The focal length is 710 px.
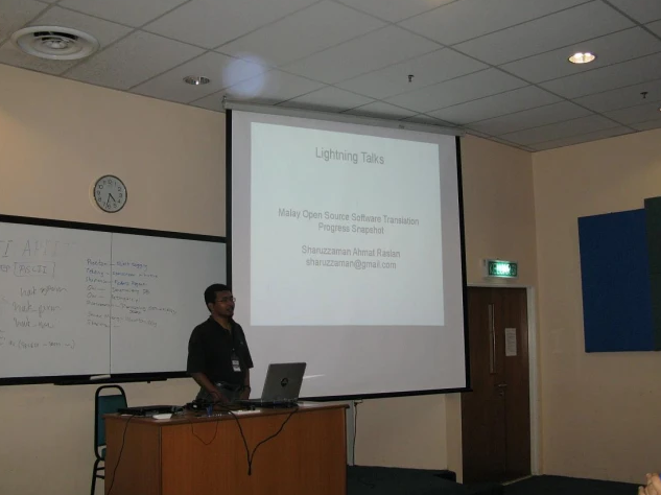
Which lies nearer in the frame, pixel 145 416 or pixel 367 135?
pixel 145 416

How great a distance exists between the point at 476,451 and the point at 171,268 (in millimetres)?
3371

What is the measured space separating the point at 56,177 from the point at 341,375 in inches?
99.7

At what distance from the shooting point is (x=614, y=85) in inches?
217

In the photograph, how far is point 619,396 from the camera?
268 inches

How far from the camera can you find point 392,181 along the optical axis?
5896 mm

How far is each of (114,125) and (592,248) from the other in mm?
4655

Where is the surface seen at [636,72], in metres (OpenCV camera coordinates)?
(2.29, -1.31, 5.25)

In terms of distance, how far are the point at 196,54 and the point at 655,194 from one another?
448 centimetres

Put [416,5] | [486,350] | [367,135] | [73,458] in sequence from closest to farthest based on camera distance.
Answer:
[416,5], [73,458], [367,135], [486,350]

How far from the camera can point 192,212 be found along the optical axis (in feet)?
18.6

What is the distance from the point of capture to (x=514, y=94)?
5.72m

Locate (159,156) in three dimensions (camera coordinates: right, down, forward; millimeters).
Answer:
(-1323, -707, 5542)

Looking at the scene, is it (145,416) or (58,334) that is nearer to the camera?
(145,416)

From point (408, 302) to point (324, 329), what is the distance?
31.1 inches

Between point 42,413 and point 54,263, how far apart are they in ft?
3.23

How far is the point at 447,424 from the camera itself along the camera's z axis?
21.2ft

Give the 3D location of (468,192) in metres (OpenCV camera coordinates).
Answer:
(1.35, -0.54, 6.94)

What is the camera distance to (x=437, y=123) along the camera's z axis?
6.49 meters

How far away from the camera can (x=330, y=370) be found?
5.48 m

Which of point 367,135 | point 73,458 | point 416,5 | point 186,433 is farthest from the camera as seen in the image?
point 367,135

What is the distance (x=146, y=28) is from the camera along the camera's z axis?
14.3ft

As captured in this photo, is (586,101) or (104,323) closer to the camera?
(104,323)
